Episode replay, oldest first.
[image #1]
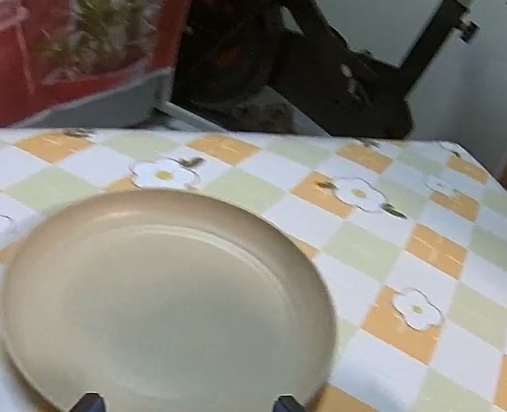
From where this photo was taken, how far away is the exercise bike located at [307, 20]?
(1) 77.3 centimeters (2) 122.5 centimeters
(2)
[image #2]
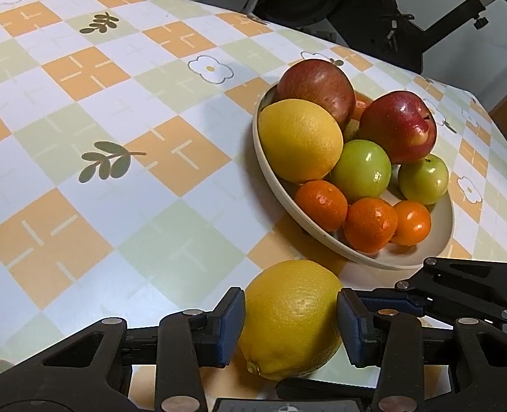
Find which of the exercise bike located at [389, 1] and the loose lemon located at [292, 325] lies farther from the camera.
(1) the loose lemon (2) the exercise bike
(2)
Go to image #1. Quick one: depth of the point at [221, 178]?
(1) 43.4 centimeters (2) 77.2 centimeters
(1)
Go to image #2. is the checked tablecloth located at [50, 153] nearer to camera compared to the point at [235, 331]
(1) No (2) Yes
(1)
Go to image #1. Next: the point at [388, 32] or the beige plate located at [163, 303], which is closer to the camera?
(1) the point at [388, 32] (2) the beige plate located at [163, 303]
(2)
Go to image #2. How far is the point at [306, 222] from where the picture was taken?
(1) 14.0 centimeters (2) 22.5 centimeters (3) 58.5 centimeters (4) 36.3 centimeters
(2)
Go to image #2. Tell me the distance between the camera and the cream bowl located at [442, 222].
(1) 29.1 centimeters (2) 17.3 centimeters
(1)
